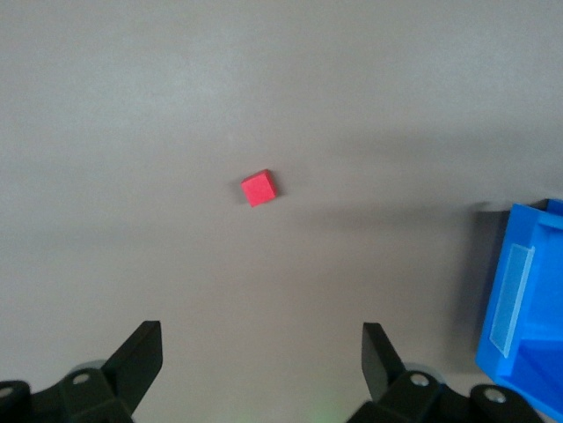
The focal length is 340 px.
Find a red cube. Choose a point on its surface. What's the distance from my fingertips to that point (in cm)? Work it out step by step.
Where the fingertips would meet: at (262, 344), depth ≈ 16.4 cm
Red cube: at (259, 187), depth ≈ 43.4 cm
Ahead = object depth − fingertip depth = 43.4 − 16.4 = 27.0 cm
Right of the fingertips ≈ -2.0 cm
Down from the fingertips ≈ -9.8 cm
Total distance = √(ahead² + right² + down²) = √(27.0² + (-2.0)² + (-9.8)²) = 28.8 cm
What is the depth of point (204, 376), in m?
0.56
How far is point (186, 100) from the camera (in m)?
0.44
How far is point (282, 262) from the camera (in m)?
0.50
